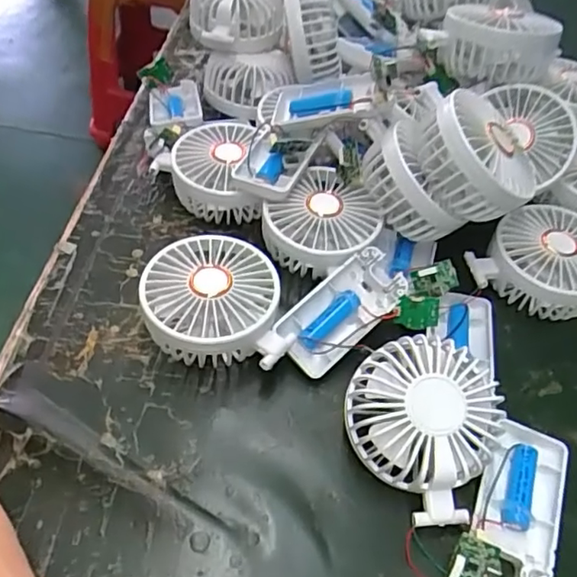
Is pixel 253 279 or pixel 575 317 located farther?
pixel 575 317

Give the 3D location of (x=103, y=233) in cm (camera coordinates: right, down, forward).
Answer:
(-14.4, -4.2, 44.5)

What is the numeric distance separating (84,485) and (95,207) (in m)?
0.231

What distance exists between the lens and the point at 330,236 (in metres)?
0.428

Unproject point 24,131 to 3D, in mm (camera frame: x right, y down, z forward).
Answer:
(-814, -484, 1772)

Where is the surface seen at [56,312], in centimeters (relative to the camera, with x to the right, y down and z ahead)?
(-15.8, 1.6, 39.1)

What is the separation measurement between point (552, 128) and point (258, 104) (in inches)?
9.67

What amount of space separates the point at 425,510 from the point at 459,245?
20.4 cm

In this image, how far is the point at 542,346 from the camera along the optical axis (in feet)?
1.349

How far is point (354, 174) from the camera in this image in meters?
0.425

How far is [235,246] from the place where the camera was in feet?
1.278

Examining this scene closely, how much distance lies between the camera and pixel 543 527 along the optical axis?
0.319 metres

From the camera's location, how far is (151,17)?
1.721 meters

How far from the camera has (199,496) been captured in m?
0.321

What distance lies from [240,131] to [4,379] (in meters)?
0.257

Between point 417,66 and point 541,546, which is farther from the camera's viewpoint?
point 417,66

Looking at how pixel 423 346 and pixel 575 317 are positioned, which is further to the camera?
pixel 575 317

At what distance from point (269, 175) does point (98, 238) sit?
14.0 cm

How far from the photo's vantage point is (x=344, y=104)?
0.424 meters

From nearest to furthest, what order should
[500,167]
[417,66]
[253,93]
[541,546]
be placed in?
[541,546] → [500,167] → [417,66] → [253,93]

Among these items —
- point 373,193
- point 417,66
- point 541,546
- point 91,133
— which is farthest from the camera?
point 91,133

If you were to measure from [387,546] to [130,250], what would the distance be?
0.889ft

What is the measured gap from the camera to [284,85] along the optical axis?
0.511 metres
